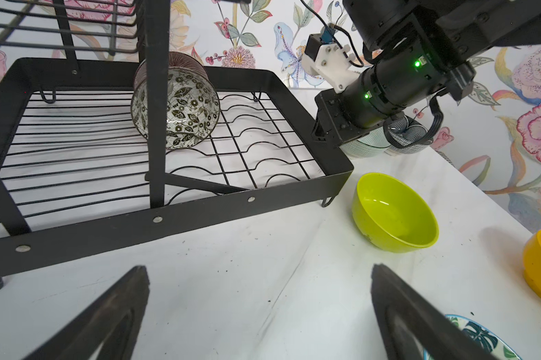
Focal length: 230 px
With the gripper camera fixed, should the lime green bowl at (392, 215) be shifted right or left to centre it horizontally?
Left
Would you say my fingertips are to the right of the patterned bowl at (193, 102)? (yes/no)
Yes
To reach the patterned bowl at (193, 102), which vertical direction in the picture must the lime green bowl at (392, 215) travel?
Up
